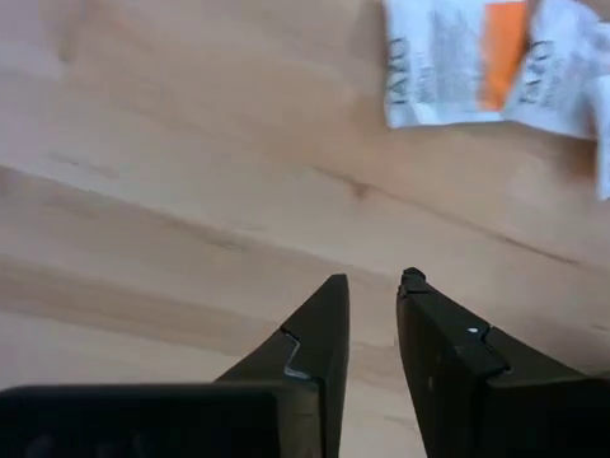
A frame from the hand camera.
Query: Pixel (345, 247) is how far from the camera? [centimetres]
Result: 23.7
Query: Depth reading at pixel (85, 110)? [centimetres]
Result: 21.4
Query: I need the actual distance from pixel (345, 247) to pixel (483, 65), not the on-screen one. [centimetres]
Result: 12.4
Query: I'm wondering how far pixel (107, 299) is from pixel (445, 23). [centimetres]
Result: 23.3
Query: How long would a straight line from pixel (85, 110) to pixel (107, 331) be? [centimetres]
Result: 11.7
